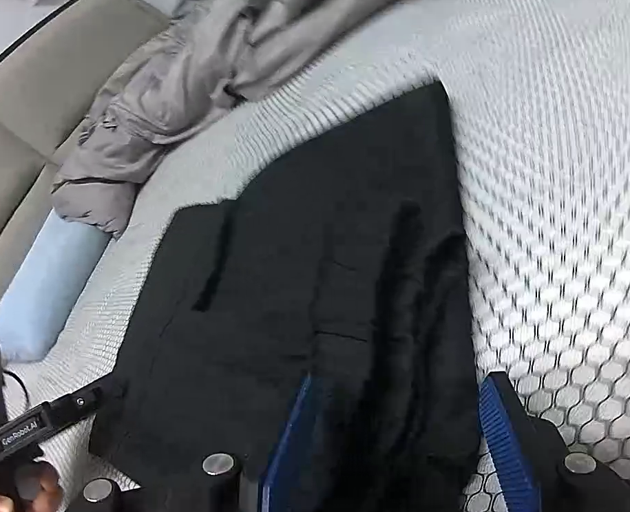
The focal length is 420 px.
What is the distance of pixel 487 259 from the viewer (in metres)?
0.177

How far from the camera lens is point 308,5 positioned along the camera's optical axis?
61.4cm

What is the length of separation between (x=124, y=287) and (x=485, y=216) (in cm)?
50.6

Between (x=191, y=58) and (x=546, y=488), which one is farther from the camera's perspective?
(x=191, y=58)

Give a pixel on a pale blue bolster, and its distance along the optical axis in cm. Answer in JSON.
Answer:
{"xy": [47, 288], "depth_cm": 76.9}

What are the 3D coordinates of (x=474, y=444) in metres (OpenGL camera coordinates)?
(0.054, -0.067, -0.130)

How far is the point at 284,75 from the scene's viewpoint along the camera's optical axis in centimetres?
65.5

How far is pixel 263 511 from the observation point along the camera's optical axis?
6.8cm

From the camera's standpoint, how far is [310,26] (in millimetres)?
613

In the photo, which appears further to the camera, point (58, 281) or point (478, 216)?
point (58, 281)

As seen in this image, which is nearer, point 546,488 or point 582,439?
point 546,488

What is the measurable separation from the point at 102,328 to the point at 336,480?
0.491 m

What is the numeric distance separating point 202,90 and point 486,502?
2.607ft

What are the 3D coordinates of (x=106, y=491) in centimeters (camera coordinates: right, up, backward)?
(-4.6, -4.7, -7.0)

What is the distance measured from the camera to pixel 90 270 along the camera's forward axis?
83.0cm

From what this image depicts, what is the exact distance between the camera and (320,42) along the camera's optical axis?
0.621 meters

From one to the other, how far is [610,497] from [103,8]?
6.468 feet

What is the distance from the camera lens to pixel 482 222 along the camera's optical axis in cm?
19.0
